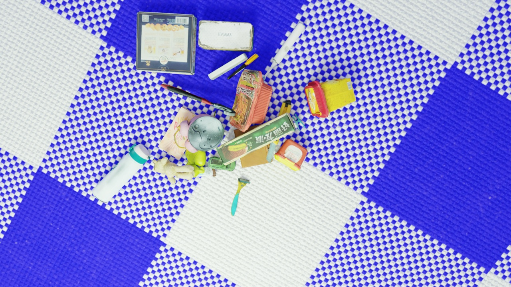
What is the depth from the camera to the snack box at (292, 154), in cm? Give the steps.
Edges: (275, 153), (300, 168)
Physical size across the line of sight ≈ 9.3 cm
Size in the image = √((300 − 275)² + (168 − 153)²) = 29 px
Focal length ≈ 370 px
Depth = focal length × physical size ÷ size in the image = 370 × 9.3 ÷ 29 = 118.7 cm
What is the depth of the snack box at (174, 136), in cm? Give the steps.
Edges: (193, 113), (168, 154)
Physical size across the line of sight ≈ 15.9 cm
Size in the image = √((193 − 168)² + (154 − 113)²) = 48 px
Depth = focal length × physical size ÷ size in the image = 370 × 15.9 ÷ 48 = 122.6 cm
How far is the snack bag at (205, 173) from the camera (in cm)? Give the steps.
Edges: (194, 173), (214, 170)
Physical size across the line of sight ≈ 6.9 cm
Size in the image = √((214 − 194)² + (173 − 170)²) = 20 px
Depth = focal length × physical size ÷ size in the image = 370 × 6.9 ÷ 20 = 127.7 cm
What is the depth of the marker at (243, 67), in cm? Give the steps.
Edges: (227, 78), (257, 54)
Physical size across the line of sight ≈ 12.4 cm
Size in the image = √((257 − 227)² + (78 − 54)²) = 38 px
Depth = focal length × physical size ÷ size in the image = 370 × 12.4 ÷ 38 = 120.7 cm
